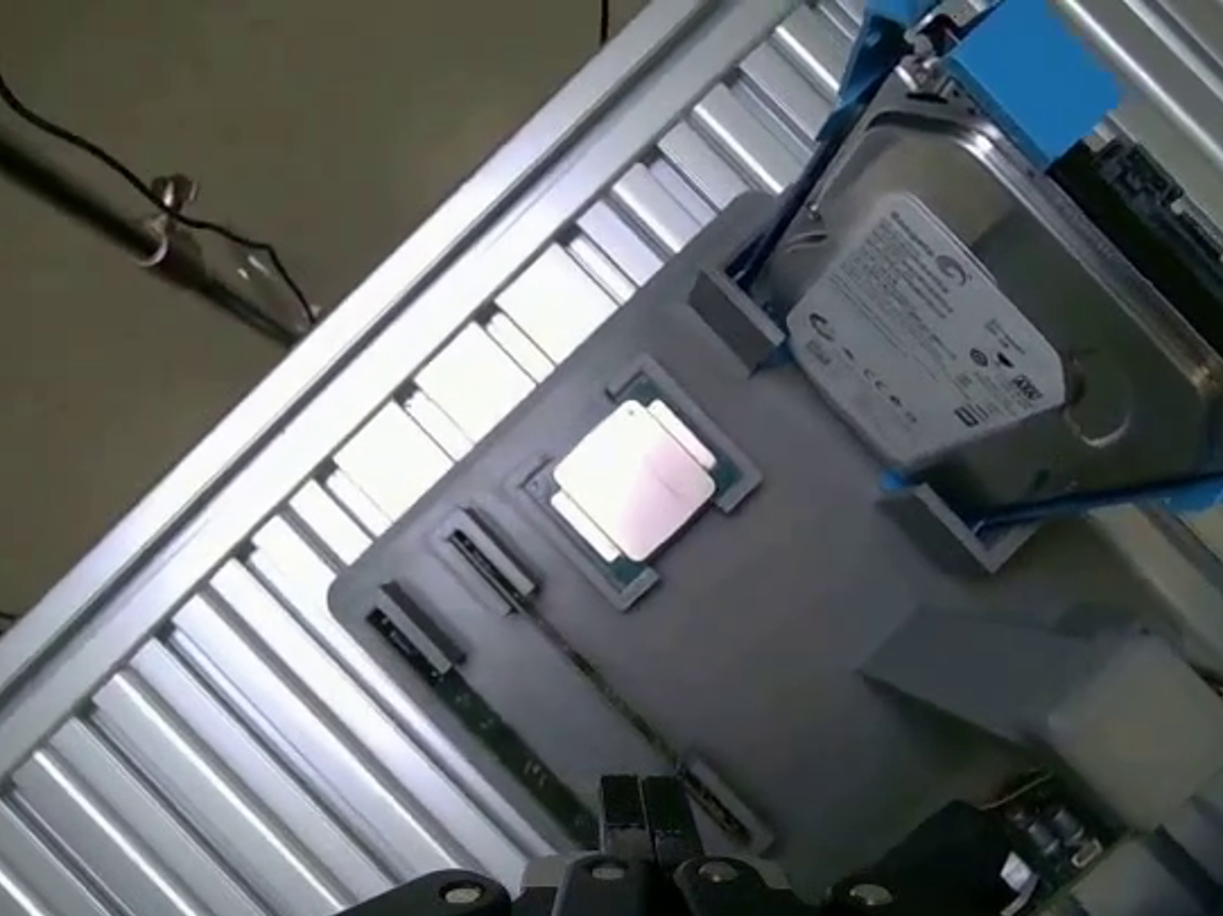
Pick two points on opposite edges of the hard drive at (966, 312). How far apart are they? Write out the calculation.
True size ≈ 9.6 cm
Edges: (821, 186), (1158, 480)
Size in pixels = √((1158 − 821)² + (480 − 186)²) = 447 px
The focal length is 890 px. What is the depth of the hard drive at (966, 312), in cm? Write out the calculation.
Distance from the camera = focal length × true size ÷ size in pixels = 890 × 9.6 ÷ 447 = 19.1 cm
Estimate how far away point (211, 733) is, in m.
0.313
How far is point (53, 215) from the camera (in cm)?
121.8
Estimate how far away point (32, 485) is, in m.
1.210
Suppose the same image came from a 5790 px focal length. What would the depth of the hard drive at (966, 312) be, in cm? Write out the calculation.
Distance from the camera = focal length × true size ÷ size in pixels = 5790 × 9.6 ÷ 447 = 124.3 cm
